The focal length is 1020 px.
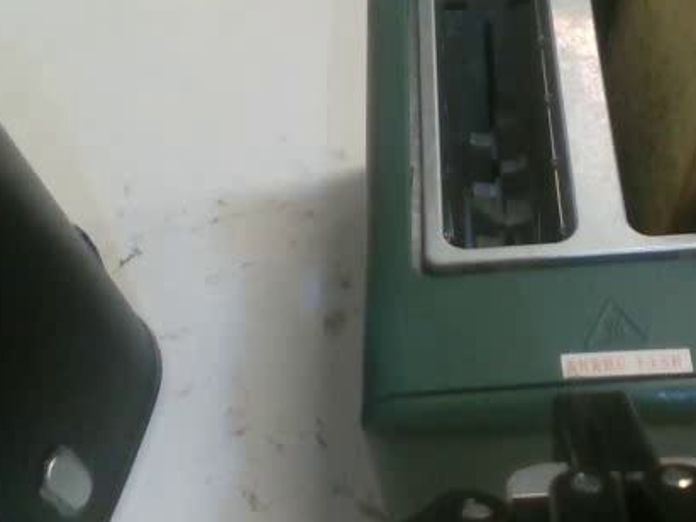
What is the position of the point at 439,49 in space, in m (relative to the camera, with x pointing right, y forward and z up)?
(0.028, 0.311, 0.064)

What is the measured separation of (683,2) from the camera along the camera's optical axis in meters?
0.288

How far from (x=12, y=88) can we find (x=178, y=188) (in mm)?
121

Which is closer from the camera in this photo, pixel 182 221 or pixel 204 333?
pixel 204 333

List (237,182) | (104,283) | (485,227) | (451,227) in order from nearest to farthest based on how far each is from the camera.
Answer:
(451,227) < (485,227) < (104,283) < (237,182)

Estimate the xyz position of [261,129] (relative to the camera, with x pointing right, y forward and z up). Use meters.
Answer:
(-0.043, 0.512, 0.065)

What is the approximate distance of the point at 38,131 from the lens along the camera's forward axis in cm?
53.2

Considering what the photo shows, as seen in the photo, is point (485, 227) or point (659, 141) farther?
point (485, 227)

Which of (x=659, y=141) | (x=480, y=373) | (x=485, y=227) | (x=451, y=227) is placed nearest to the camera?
(x=480, y=373)

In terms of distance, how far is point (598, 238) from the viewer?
0.259 meters

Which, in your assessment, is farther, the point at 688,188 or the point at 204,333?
the point at 204,333

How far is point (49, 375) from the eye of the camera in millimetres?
357

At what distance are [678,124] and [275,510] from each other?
21.3cm

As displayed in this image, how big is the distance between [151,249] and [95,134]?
83 mm

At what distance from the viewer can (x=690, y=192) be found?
28.0cm

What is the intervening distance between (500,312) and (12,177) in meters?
0.172

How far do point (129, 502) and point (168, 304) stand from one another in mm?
92

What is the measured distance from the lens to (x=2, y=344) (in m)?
0.333

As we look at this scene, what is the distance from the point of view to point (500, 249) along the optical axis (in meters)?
0.262

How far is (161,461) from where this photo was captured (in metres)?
0.417

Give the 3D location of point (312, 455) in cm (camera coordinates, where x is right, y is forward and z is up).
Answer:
(-1.4, 40.8, -7.7)

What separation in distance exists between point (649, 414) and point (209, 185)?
0.302m

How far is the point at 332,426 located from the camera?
41.4 cm
